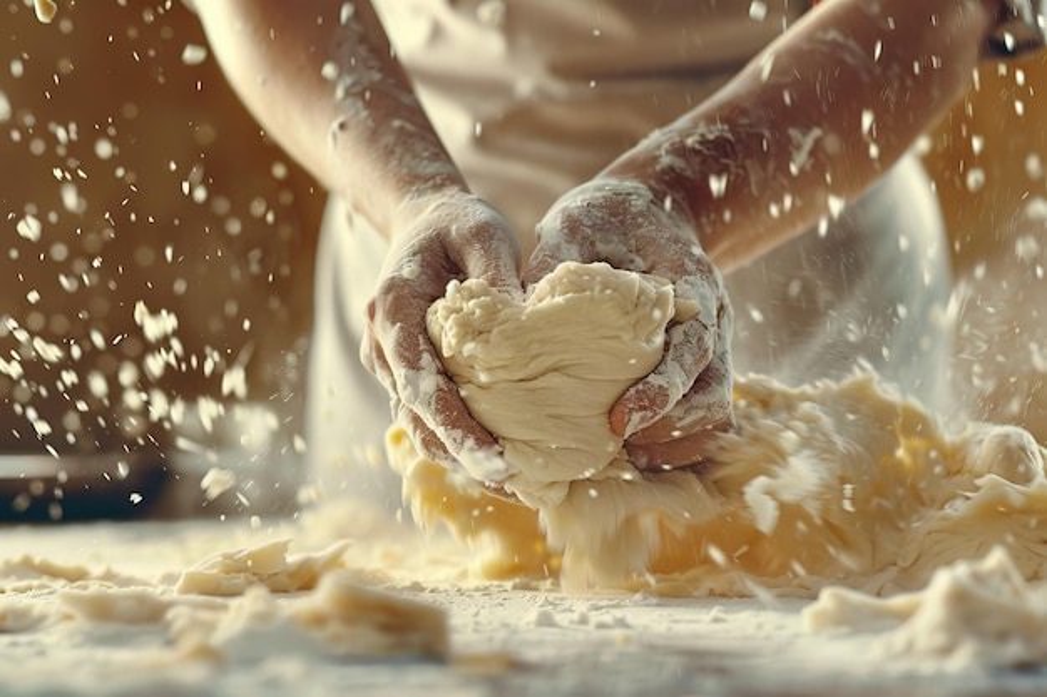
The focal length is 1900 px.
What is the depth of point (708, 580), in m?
1.082
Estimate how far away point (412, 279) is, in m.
1.033
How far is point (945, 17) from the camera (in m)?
1.292
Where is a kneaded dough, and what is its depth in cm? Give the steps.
Position in the image: (552, 370)
Edges: (482, 477), (609, 266)
Size in pixels = √((609 - 482)² + (477 - 266)²) = 246 px
True size ≈ 13.0 cm
Depth = focal length · true size / size in pixels = 1900 · 13.0 / 246 = 100.4 cm
